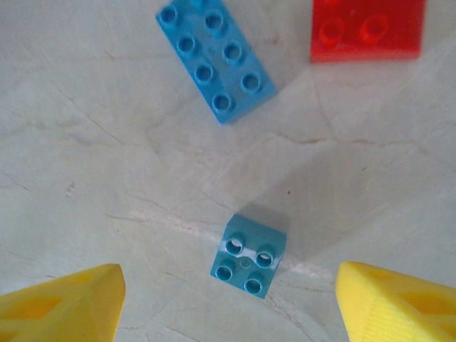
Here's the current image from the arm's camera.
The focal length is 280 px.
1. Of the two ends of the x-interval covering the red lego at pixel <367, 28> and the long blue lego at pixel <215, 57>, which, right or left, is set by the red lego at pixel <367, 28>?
right
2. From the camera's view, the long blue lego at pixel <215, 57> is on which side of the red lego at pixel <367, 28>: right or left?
left
